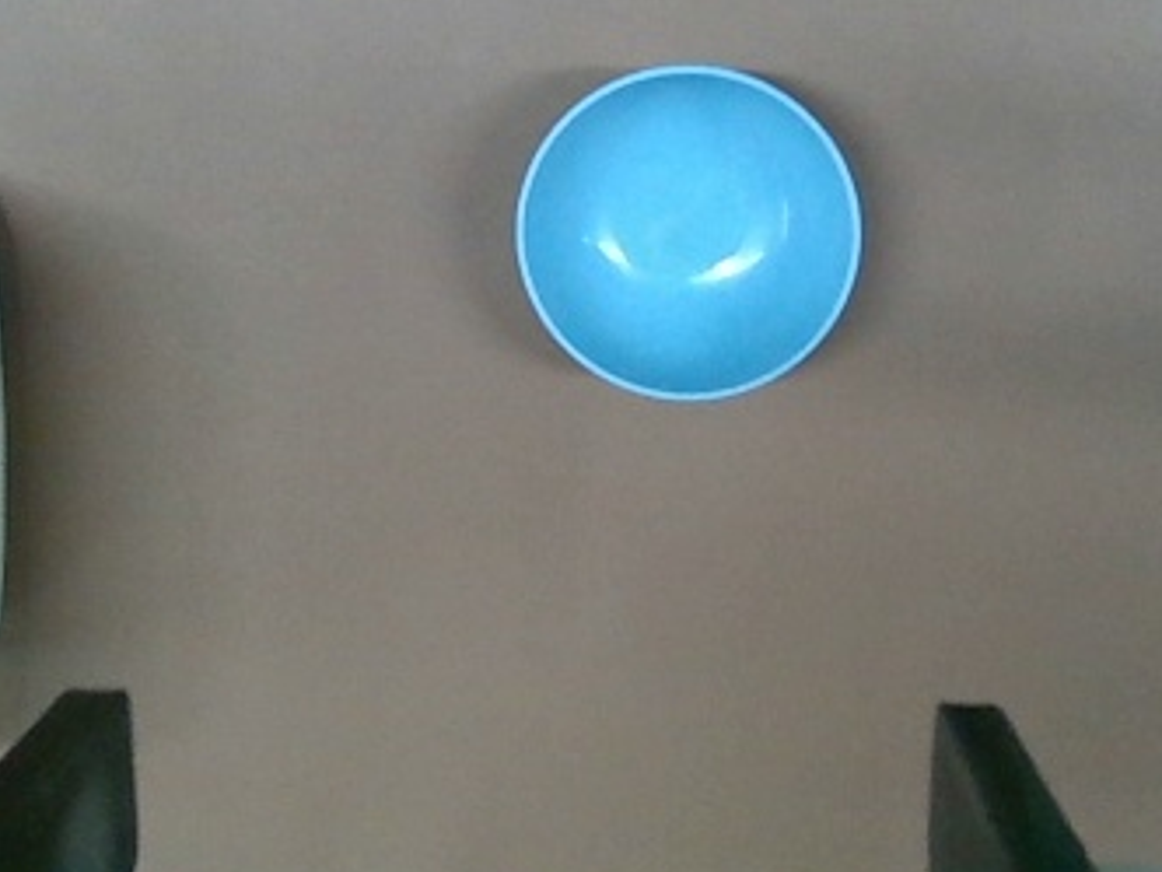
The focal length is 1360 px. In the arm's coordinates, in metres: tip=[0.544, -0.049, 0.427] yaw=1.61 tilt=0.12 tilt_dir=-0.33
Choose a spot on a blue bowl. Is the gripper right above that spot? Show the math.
Blue bowl: at (691, 236)
Where the gripper would land: (637, 213)
Offset right in the image ≈ 0.024 m
Offset up in the image ≈ -0.010 m
Image right, in the arm's axes = (cos(yaw), sin(yaw)) = (cos(1.61), sin(1.61)) = (-0.039, 0.999)
Image up, in the arm's axes = (-sin(yaw), cos(yaw)) = (-0.999, -0.039)
Move = offset right * image right + offset up * image up = 0.024 * (-0.039, 0.999) + (-0.010) * (-0.999, -0.039) = (0.009, 0.024) m
Goal = tip + move = (0.544, -0.049) + (0.009, 0.024) = (0.553, -0.025) m
Distance to move = sqrt(0.009^2 + 0.024^2) = 0.026 m
Lined up (within 0.02 m)? 0.026 >= 0.02, so no
